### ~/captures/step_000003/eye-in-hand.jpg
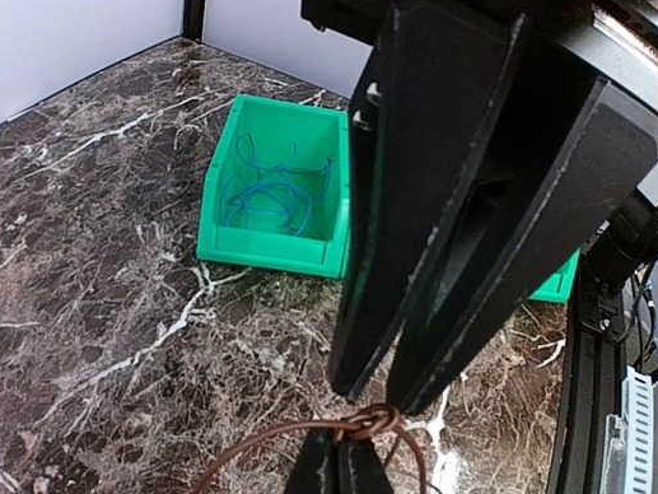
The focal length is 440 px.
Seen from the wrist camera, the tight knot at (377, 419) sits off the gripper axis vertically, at 1.0 centimetres up.
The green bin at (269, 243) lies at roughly 35.3 centimetres from the camera.
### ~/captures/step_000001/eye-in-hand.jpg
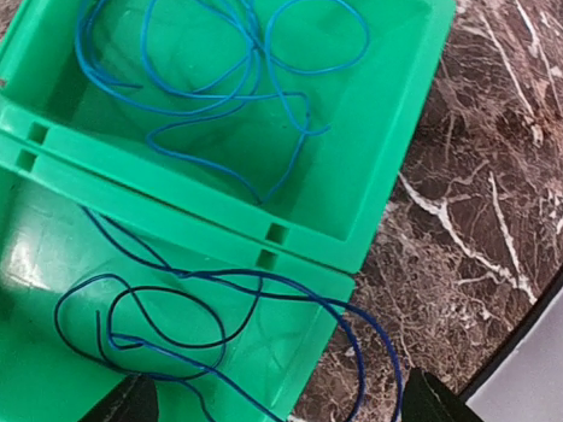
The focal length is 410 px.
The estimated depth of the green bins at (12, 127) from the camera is 11.8 centimetres.
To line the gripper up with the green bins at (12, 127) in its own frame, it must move 5.5 centimetres up.
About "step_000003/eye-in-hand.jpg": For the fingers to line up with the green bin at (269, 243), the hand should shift 5.2 centimetres to the left.
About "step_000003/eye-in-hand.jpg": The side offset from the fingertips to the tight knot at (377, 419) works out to 0.8 centimetres to the right.
